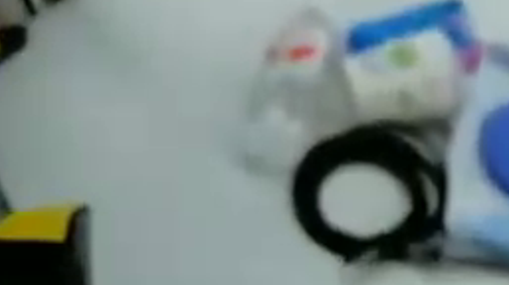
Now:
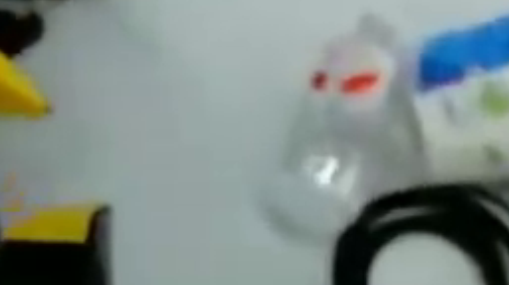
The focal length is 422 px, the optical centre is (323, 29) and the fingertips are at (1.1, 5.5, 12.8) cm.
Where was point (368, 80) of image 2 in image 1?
[307, 51]
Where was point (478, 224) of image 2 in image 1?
[402, 156]
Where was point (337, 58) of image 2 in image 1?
[287, 38]
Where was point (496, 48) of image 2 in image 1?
[411, 26]
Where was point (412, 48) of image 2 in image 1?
[343, 29]
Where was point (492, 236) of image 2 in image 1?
[414, 165]
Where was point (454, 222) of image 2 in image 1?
[382, 154]
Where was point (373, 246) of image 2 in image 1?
[321, 174]
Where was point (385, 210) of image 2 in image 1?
[329, 148]
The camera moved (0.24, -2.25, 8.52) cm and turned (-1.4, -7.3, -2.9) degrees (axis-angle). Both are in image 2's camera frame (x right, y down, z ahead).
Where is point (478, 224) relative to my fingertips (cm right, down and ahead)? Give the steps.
Match in image 1: (402, 156)
Lens distortion: too large to triangulate
Depth ≈ 20.8 cm
Right of the camera ≈ 8.7 cm
Down from the camera ≈ 11.0 cm
Offset = (right, down, depth) − fingertips = (8.7, 11.0, 20.8) − (1.1, 5.5, 12.8) = (7.6, 5.5, 8.0) cm
Is that point where the fingertips would close? no
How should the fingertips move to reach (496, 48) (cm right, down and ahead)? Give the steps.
Match in image 1: (411, 26)
Lens distortion: too large to triangulate
Depth ≈ 29.7 cm
Right of the camera ≈ 12.9 cm
Down from the camera ≈ 1.4 cm
Offset = (right, down, depth) − fingertips = (12.9, 1.4, 29.7) − (1.1, 5.5, 12.8) = (11.8, -4.1, 16.9) cm
Is that point where the fingertips would close? no
